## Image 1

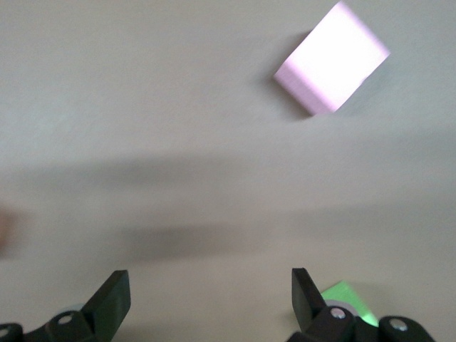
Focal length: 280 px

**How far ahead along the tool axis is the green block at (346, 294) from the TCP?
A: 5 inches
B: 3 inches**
A: 5 inches

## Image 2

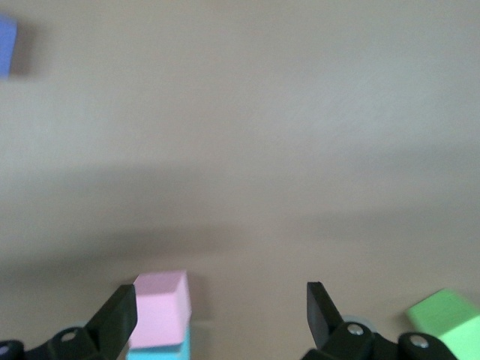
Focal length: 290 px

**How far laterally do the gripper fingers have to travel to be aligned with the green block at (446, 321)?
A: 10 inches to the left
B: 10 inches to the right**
B: 10 inches to the right

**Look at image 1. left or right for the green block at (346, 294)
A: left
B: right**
B: right

